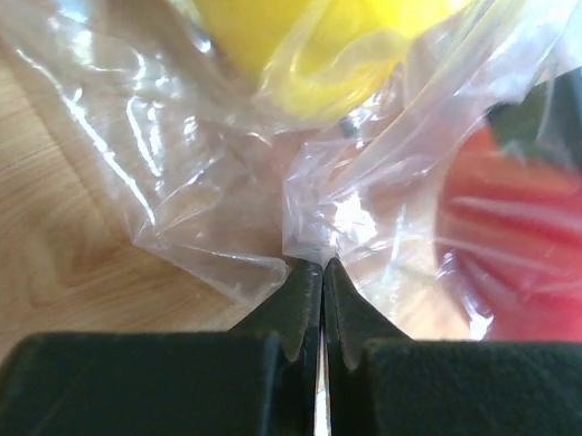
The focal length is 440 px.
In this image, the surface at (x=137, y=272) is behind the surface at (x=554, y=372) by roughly 85 millimeters.
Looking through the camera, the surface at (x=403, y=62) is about 129 millimeters away.
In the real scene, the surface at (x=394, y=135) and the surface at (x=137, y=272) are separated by 86 millimeters, point to point.
